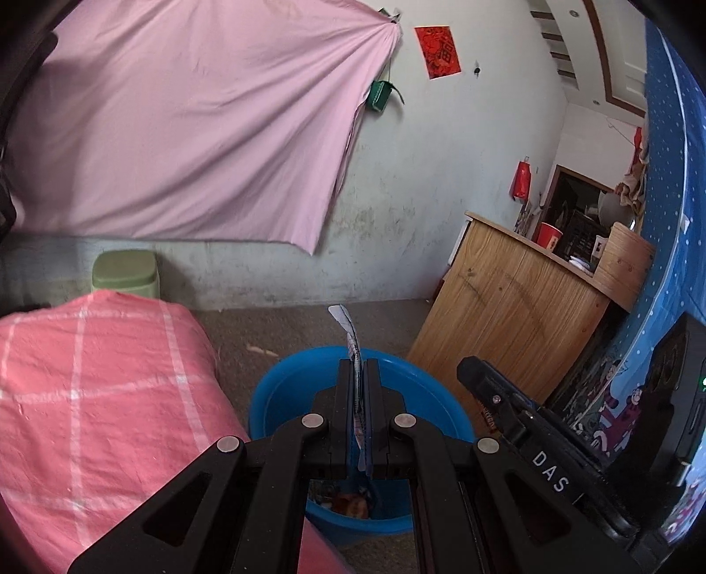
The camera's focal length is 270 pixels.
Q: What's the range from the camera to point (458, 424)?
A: 12.4 in
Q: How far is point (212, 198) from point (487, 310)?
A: 36.6 in
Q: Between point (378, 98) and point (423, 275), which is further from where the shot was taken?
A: point (423, 275)
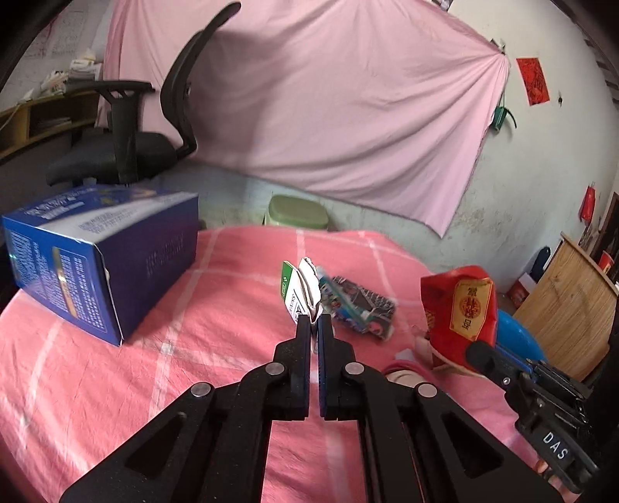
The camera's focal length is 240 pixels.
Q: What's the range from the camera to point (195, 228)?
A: 8.8 in
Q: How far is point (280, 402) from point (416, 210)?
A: 48.5 in
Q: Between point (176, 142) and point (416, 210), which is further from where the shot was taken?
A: point (416, 210)
